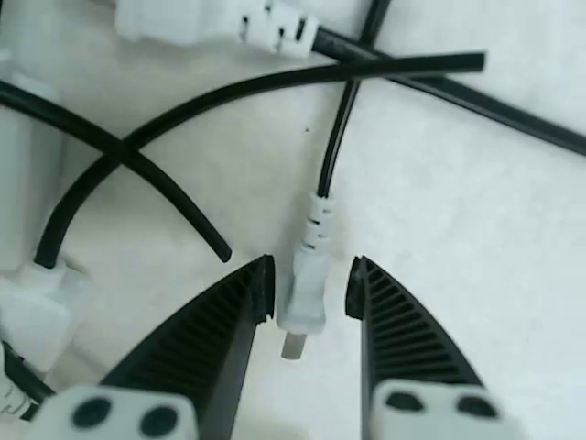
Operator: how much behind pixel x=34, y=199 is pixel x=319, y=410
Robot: 69 mm
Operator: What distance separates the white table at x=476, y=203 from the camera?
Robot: 118 mm
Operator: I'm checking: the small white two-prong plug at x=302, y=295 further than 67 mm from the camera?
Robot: Yes
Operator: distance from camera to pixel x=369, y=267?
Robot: 119 mm
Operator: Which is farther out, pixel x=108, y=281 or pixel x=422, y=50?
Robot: Pixel x=108, y=281
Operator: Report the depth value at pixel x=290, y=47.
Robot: 91 mm
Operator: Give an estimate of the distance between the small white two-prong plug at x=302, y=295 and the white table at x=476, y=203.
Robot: 56 mm
